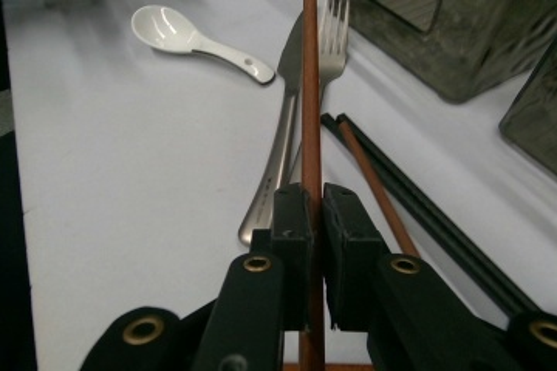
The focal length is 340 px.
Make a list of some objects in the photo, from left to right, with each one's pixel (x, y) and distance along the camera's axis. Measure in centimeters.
- white ceramic spoon: [163, 28]; 27.6 cm
- silver table knife: [276, 175]; 18.8 cm
- silver fork: [333, 22]; 27.5 cm
- black chopstick: [506, 296]; 13.7 cm

